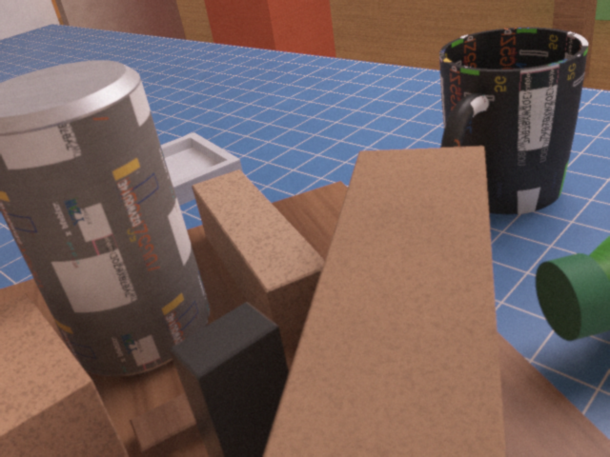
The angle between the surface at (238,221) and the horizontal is 0 deg.
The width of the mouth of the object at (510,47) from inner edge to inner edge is 67 millimetres.
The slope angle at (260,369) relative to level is 90 deg.
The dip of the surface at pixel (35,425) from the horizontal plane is 90 deg.
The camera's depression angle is 32 deg.
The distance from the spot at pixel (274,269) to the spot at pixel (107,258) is 68 millimetres.
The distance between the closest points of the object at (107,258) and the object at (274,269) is 17 millimetres.
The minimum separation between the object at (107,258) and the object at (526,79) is 123 millimetres.
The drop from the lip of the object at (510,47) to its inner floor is 80 millimetres.
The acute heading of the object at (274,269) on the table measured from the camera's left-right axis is 65 deg.
